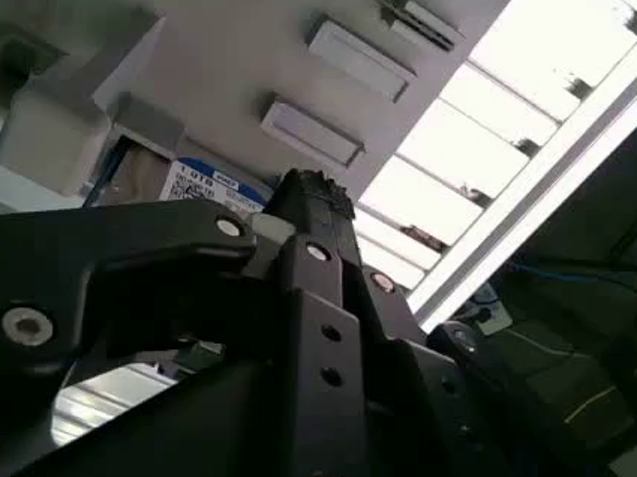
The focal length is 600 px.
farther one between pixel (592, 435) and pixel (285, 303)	pixel (592, 435)
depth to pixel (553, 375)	159 centimeters
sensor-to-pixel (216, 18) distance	29 centimeters
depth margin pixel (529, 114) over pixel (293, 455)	27 centimeters
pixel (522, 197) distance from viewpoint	37 centimeters
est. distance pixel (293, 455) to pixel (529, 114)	31 centimeters
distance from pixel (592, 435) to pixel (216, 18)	178 centimeters
